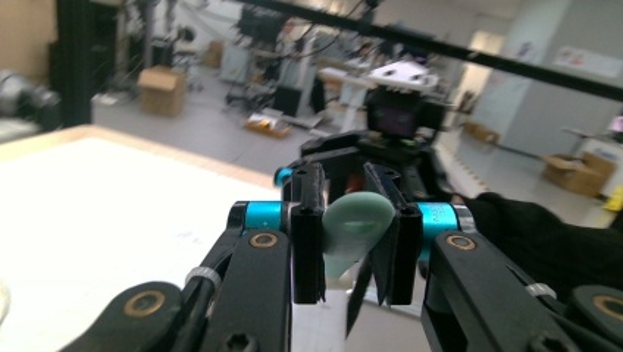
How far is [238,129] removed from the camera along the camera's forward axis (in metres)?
2.971

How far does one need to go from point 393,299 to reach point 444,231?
2.4 cm

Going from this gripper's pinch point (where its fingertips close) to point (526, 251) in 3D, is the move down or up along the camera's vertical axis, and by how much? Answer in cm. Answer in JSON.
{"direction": "down", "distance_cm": 6.4}

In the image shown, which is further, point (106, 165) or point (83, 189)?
point (106, 165)

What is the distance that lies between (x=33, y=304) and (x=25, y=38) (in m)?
3.185

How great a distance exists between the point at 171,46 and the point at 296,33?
1.402 metres

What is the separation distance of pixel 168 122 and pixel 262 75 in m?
1.513

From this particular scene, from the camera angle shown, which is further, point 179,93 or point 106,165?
point 179,93

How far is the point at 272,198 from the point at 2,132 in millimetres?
2113

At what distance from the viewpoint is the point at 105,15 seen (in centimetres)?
310.9

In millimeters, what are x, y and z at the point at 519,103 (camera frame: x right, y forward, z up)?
(3438, 5242, 1197)

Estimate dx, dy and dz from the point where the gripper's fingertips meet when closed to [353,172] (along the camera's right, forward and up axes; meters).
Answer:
(0.023, 0.136, 0.010)

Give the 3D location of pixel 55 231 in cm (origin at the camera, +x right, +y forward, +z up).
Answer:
(-28.4, 35.0, -6.2)

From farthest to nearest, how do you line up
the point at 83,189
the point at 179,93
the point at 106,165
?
the point at 179,93, the point at 106,165, the point at 83,189

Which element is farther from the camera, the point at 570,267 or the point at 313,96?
the point at 313,96

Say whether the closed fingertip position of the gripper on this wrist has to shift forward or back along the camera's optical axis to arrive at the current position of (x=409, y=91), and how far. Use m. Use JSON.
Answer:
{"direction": "forward", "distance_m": 0.121}

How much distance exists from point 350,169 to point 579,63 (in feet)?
19.782

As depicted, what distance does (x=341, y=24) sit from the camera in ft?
3.313

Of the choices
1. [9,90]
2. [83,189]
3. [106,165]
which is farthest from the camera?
[9,90]

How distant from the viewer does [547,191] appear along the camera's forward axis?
3732 millimetres

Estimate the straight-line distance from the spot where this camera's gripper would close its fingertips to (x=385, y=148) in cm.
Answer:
14.7

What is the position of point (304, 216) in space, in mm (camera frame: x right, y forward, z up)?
(-2, 79, -10)

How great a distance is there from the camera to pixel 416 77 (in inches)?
9.34

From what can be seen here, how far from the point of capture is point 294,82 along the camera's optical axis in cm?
370.8

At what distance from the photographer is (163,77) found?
8.893 ft

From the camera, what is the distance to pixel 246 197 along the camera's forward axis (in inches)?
20.85

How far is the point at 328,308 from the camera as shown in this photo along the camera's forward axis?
345mm
